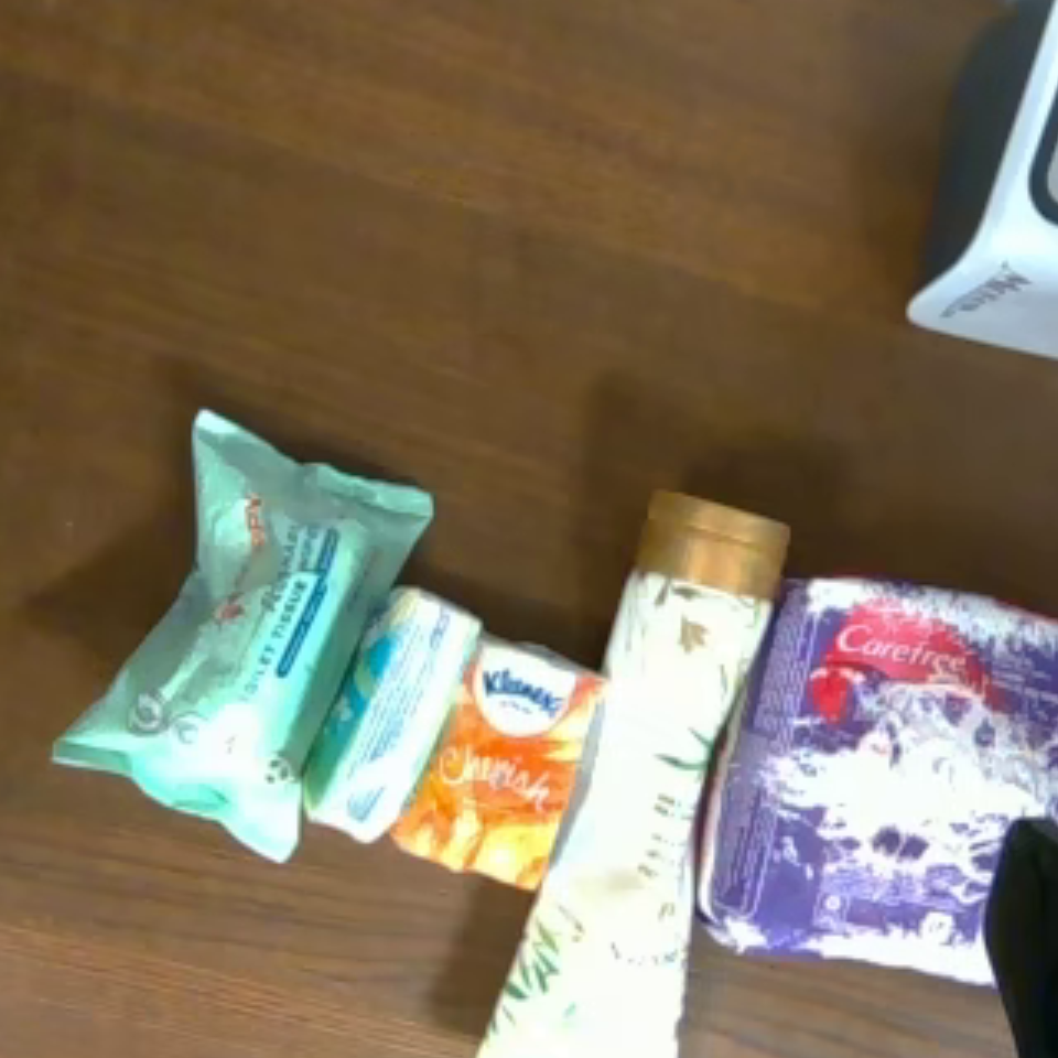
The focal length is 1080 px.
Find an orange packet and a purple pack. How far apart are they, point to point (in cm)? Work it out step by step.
Orange packet: pixel (497, 785), depth ~ 34.7 cm
Purple pack: pixel (937, 722), depth ~ 33.5 cm
Difference across the image ~ 13.9 cm
Depth difference = 34.7 - 33.5 = 1.2 cm
Distance = sqrt(difference across the image**2 + depth difference**2) = sqrt(13.9**2 + 1.2**2) = 14.0 cm
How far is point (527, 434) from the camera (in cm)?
38.5
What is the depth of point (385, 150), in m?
0.385
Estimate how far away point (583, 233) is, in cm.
39.3
